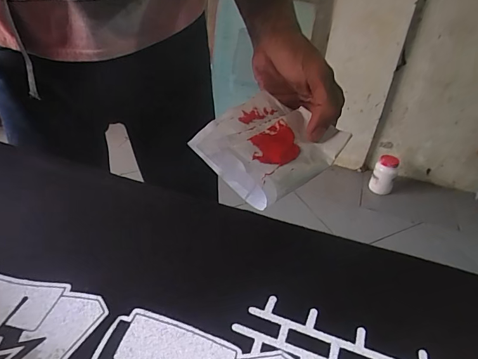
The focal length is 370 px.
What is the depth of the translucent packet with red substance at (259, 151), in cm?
31.0
